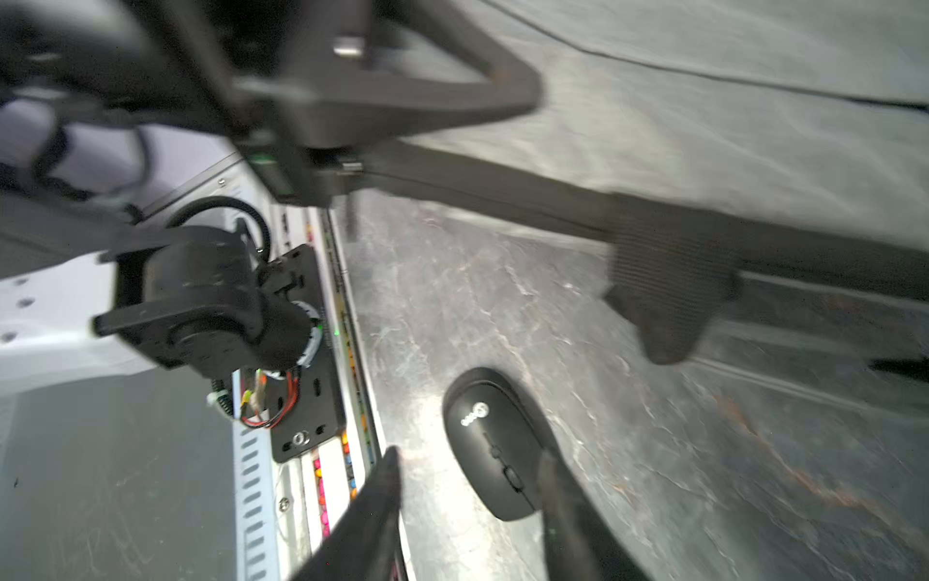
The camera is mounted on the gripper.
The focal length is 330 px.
With the gripper opened to 4 cm, will the dark mouse fit between the fingers? Write 1 for yes and 0 for no.
0

